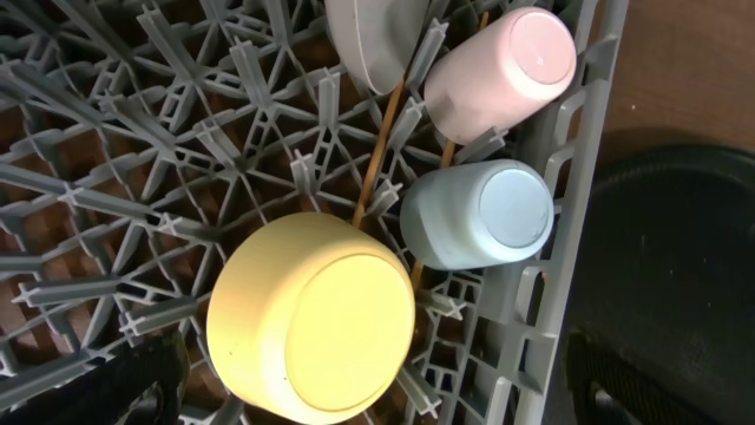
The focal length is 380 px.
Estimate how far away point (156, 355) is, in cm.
8.2
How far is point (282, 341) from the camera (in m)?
0.17
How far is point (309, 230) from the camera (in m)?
0.20
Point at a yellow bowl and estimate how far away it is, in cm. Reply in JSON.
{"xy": [310, 316], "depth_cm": 17.7}
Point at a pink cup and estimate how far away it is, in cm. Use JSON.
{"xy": [499, 77], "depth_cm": 22.4}
